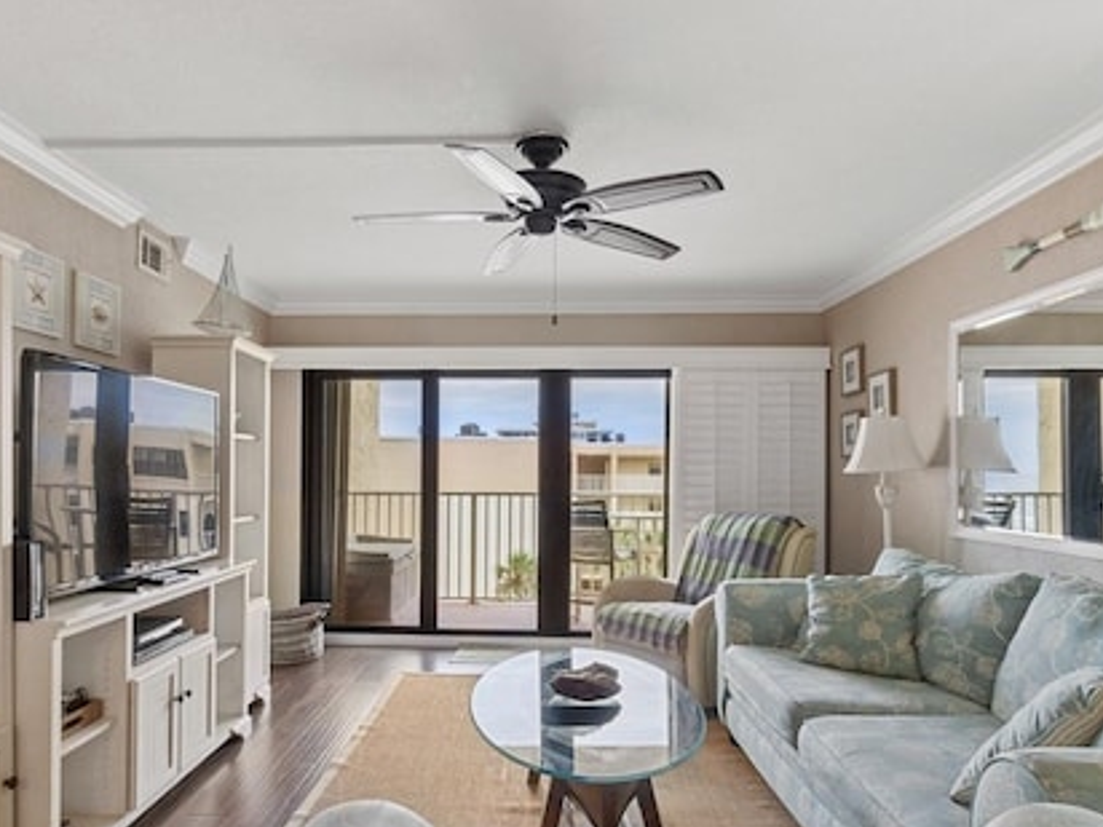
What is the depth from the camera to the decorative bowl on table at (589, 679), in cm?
275.0
